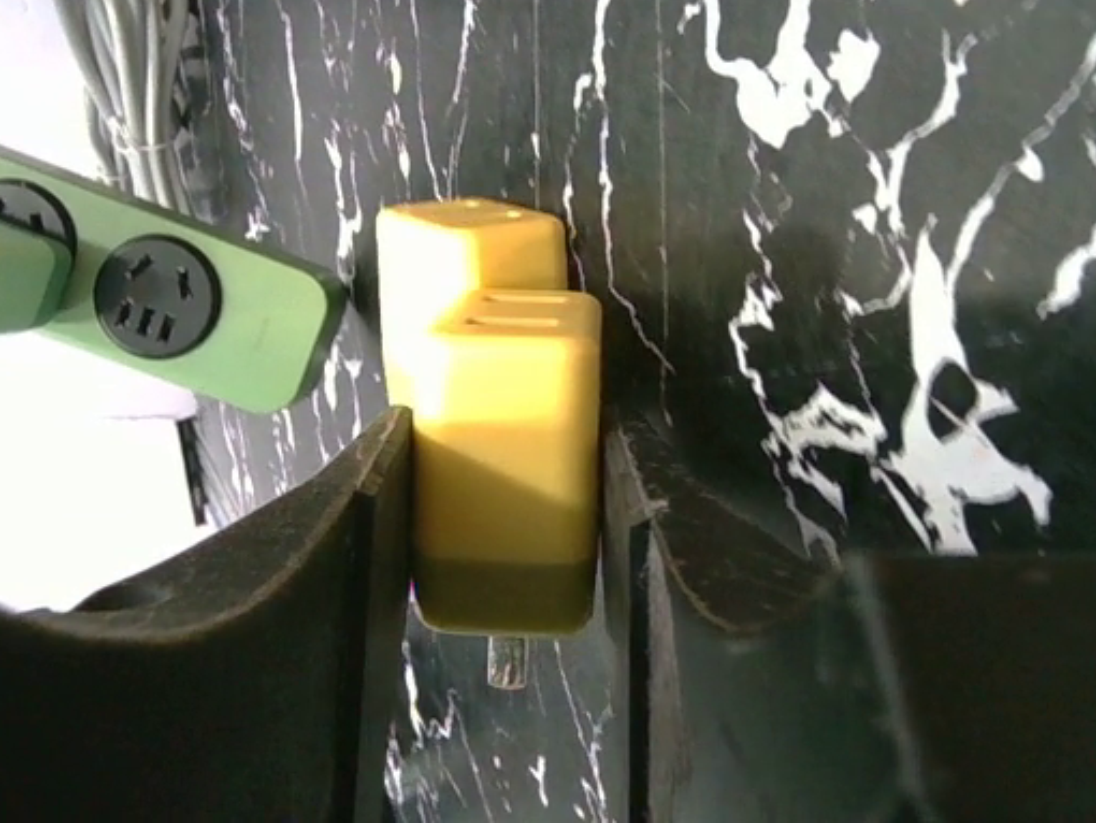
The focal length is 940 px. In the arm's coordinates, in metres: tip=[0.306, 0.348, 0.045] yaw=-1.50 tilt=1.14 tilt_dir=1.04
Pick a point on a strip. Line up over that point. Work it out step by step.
Strip: at (110, 308)
Going straight down, the gripper lands at: (649, 392)
Gap right in the image ~ -0.164 m
Gap up in the image ~ -0.018 m (measured in the arm's xy plane; from this camera angle, the point appears above the landing spot)
Image right, in the arm's axes = (cos(yaw), sin(yaw)) = (cos(-1.50), sin(-1.50)) = (0.071, -0.997)
Image up, in the arm's axes = (-sin(yaw), cos(yaw)) = (0.997, 0.071)
Move = gap right * image right + gap up * image up = -0.164 * (0.071, -0.997) + (-0.018) * (0.997, 0.071) = (-0.030, 0.162) m
Target = tip + move = (0.306, 0.348) + (-0.030, 0.162) = (0.276, 0.510) m
Distance to move = sqrt((-0.030)**2 + 0.162**2) = 0.165 m
Lined up before moving (within 0.02 m)? 0.165 >= 0.02, so no
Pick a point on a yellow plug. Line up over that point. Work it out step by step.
Yellow plug: at (508, 458)
Going straight down, the gripper lands at: (649, 392)
Gap right in the image ~ 0.015 m (measured in the arm's xy plane; from this camera angle, the point appears left of the landing spot)
Gap up in the image ~ 0.004 m
Image right, in the arm's axes = (cos(yaw), sin(yaw)) = (cos(-1.50), sin(-1.50)) = (0.071, -0.997)
Image up, in the arm's axes = (-sin(yaw), cos(yaw)) = (0.997, 0.071)
Move = gap right * image right + gap up * image up = 0.015 * (0.071, -0.997) + 0.004 * (0.997, 0.071) = (0.005, -0.015) m
Target = tip + move = (0.306, 0.348) + (0.005, -0.015) = (0.311, 0.333) m
Distance to move = sqrt(0.005**2 + (-0.015)**2) = 0.016 m
Lined up before moving (within 0.02 m)? 0.016 < 0.02, so yes
